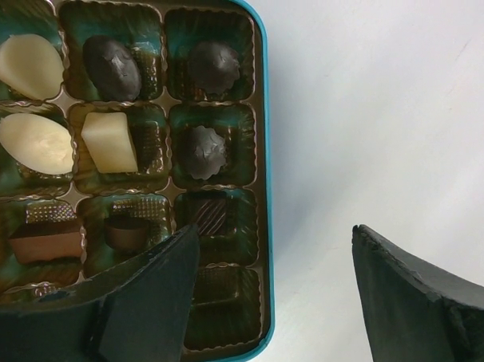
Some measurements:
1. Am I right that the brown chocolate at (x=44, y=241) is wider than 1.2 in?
No.
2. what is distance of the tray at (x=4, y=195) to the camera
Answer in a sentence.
The depth is 6.6 in.
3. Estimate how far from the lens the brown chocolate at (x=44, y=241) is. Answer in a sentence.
The depth is 6.7 in.
